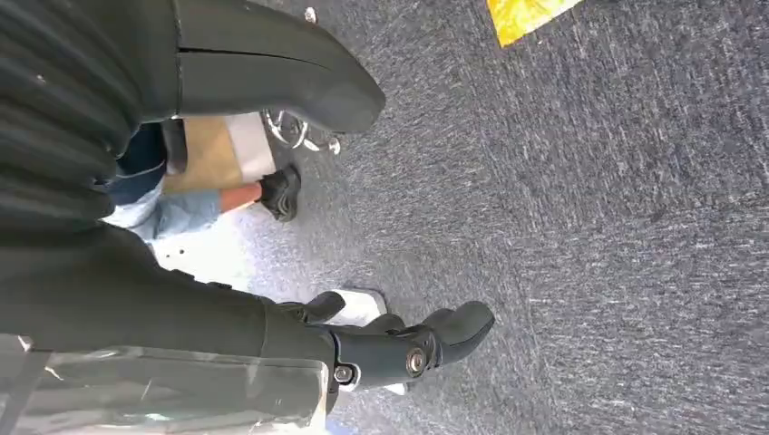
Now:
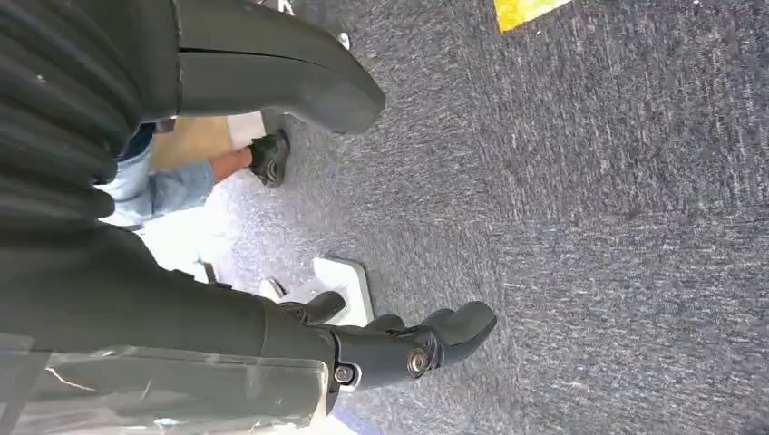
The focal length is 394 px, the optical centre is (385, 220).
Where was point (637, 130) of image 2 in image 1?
[653, 129]
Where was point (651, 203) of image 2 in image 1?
[677, 202]
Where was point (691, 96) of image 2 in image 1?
[706, 88]
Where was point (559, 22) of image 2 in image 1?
[559, 30]
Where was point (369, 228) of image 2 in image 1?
[385, 255]
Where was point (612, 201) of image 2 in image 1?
[635, 204]
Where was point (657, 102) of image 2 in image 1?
[671, 98]
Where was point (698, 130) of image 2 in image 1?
[718, 121]
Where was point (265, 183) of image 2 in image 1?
[277, 218]
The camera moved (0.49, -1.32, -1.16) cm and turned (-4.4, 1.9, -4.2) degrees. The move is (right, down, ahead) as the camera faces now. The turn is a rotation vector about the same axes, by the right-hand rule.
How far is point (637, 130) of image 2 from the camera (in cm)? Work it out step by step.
In image 1: (653, 129)
Lens distortion: small
Corrected for the turn = (653, 129) rotated by (4.4, -1.9, 4.2) degrees = (646, 118)
Parallax in y = 118 - 130 = -12 px
Pixels from centre = 118 - 220 = -102 px
Depth = (focal length * move down - pixels from centre * move ahead) / parallax = (394 * (-1.32) - (-102) * (-1.16)) / (-12) = (-520.08 - 118.32) / (-12) = -638.4 / (-12) = 53.2 cm
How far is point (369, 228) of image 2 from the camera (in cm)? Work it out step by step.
In image 1: (385, 255)
Lens distortion: small
Corrected for the turn = (385, 255) rotated by (4.4, -1.9, 4.2) degrees = (371, 224)
Parallax in y = 224 - 228 = -4 px, too small to triangulate
Depth: about 110.9 cm
